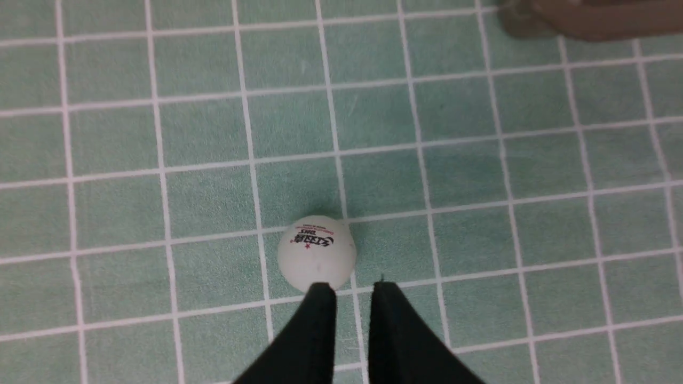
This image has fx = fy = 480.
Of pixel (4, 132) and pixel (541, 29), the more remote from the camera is pixel (541, 29).
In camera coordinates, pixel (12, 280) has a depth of 25 centimetres.
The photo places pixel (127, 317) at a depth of 25 centimetres.
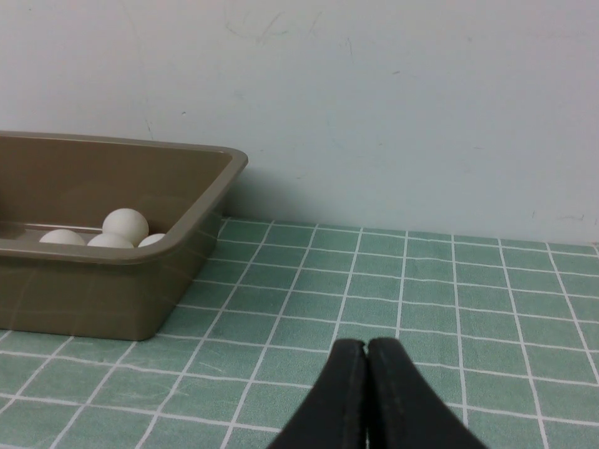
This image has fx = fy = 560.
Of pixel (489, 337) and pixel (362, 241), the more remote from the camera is pixel (362, 241).
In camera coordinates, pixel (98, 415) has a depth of 37 centimetres.
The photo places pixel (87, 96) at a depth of 59 centimetres.
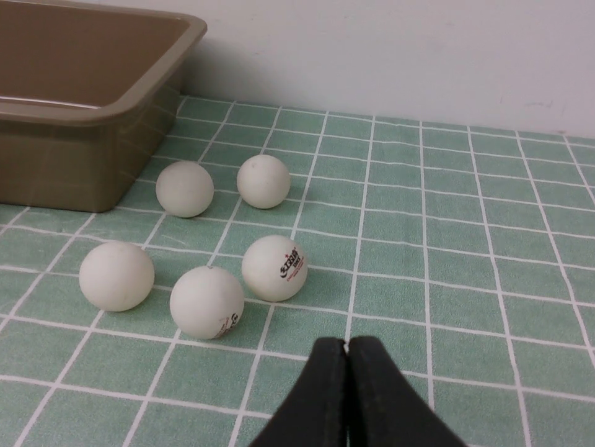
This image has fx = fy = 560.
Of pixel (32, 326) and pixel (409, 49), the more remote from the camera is pixel (409, 49).
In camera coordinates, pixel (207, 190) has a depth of 41 centimetres.
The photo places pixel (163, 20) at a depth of 51 centimetres.
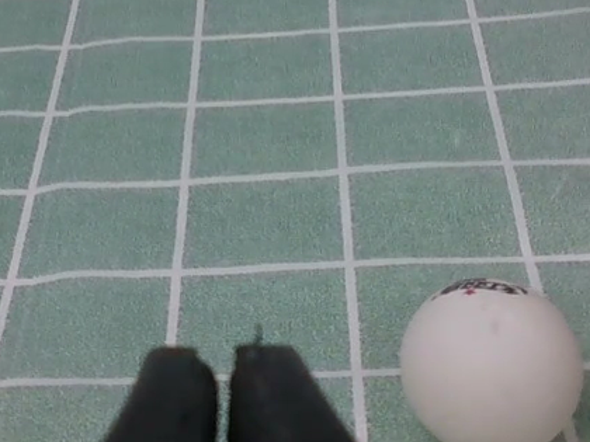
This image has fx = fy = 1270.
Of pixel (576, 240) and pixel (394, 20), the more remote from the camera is pixel (394, 20).
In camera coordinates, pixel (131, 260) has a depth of 34 centimetres.
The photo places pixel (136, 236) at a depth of 35 centimetres.
